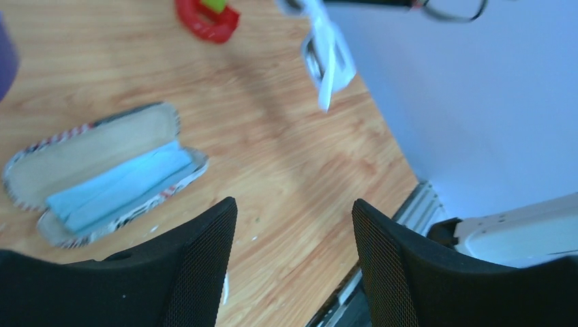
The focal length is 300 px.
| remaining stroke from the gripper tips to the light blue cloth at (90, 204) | 6 centimeters |
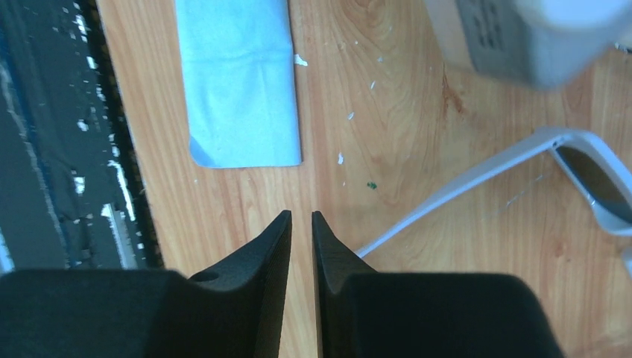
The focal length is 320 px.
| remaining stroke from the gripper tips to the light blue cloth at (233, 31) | 10 centimeters |
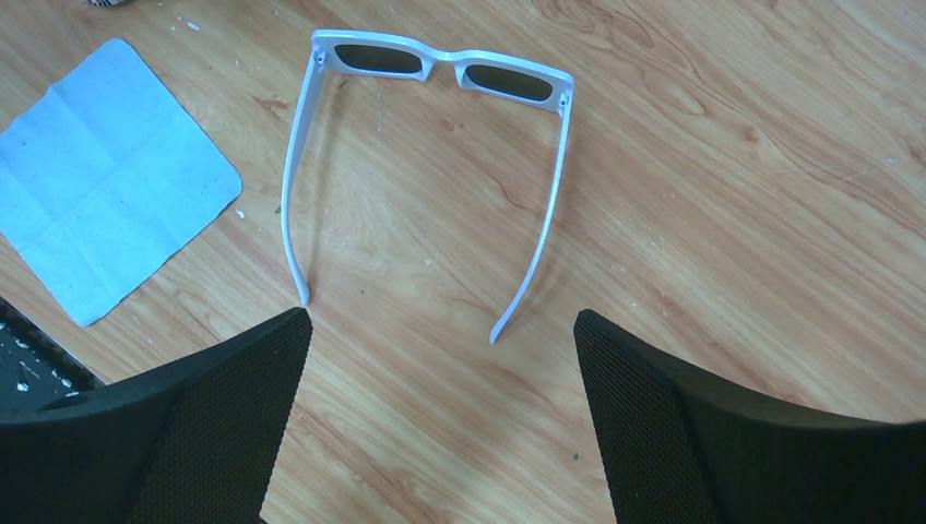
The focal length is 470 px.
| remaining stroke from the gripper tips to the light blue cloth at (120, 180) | 15 centimeters |
